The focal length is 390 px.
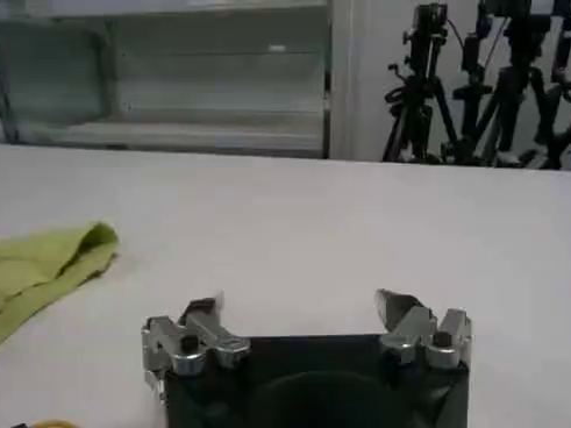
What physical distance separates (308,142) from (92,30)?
99.2 cm

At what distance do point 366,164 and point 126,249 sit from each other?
0.386 metres

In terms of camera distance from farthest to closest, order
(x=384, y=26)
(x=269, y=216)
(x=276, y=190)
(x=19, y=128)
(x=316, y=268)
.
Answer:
(x=384, y=26) > (x=19, y=128) > (x=276, y=190) > (x=269, y=216) > (x=316, y=268)

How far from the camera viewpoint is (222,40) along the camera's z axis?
4.535 ft

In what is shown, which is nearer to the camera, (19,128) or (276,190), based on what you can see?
(276,190)

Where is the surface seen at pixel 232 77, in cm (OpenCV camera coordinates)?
(-19.5, -49.9, 142.2)

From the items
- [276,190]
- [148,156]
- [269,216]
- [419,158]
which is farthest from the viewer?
[419,158]

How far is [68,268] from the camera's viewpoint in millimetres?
332

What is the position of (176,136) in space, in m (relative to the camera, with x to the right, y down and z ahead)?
(-0.326, -0.230, 1.160)

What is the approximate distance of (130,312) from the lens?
0.275m

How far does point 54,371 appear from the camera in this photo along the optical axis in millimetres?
225

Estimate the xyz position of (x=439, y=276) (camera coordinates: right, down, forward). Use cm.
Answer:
(12.5, 5.1, 30.9)

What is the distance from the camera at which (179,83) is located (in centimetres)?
147.8

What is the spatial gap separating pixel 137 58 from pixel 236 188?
1227 mm

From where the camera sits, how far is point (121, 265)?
0.337 m

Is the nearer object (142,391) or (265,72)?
(142,391)

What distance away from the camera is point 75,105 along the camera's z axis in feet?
4.578

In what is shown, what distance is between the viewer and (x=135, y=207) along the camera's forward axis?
46.5 cm

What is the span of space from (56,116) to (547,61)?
1580mm

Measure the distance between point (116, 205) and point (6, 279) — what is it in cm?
16.9

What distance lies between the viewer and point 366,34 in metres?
1.368

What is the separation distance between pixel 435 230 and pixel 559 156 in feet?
3.344

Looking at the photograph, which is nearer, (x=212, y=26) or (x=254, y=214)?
(x=254, y=214)
